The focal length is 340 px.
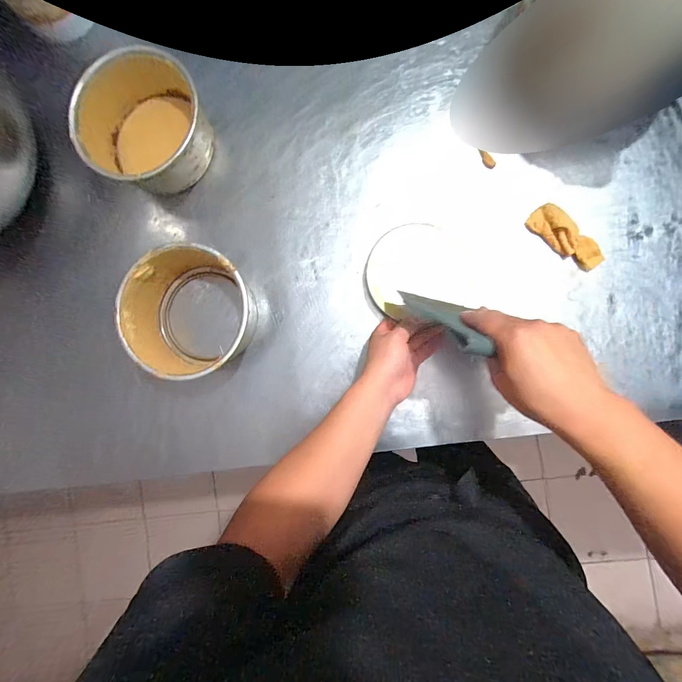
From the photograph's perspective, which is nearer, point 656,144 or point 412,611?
point 412,611

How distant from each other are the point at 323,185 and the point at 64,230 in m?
0.413

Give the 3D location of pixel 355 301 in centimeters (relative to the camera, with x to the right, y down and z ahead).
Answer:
(1.9, -5.3, 45.8)

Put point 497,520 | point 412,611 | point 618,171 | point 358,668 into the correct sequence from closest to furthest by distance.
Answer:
point 358,668 < point 412,611 < point 497,520 < point 618,171

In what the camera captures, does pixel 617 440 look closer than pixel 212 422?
Yes

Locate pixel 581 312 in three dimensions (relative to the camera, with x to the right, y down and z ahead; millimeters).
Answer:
(309, -37, 433)

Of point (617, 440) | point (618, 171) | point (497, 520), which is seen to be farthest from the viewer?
point (618, 171)

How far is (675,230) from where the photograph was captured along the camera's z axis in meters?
0.427

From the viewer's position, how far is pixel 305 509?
30.8 cm

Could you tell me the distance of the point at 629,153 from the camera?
0.429 metres

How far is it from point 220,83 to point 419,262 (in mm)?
386

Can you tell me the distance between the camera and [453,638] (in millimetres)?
293

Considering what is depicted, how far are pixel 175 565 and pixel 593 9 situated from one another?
28.75 inches

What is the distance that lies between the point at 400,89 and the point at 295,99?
141 millimetres

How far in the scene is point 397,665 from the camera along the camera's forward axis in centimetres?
28.1

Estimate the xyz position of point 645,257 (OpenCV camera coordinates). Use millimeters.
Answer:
(386, -106, 428)

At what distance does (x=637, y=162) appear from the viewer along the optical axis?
0.427m

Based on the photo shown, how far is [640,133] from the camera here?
1.415 feet

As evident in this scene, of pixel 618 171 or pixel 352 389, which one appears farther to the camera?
pixel 618 171

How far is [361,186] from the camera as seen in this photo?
18.00 inches

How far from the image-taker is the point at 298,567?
0.957ft

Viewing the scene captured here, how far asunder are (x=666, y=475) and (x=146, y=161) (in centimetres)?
66.7

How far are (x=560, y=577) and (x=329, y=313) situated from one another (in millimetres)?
365
